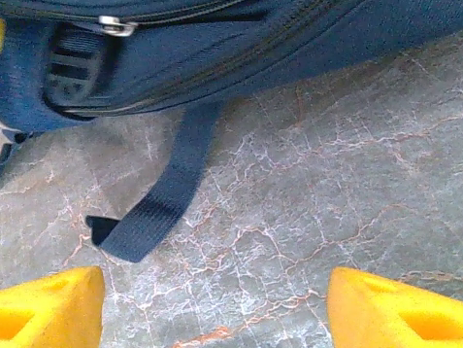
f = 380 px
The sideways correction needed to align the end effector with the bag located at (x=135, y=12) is 3cm left.
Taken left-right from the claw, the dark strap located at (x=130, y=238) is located 5cm left.
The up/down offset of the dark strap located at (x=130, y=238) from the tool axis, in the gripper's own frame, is 7cm down.
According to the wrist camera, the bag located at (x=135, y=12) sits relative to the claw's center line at 5cm up.
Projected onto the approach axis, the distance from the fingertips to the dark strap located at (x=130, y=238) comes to 11cm.
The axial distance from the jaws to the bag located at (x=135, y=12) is 9cm.
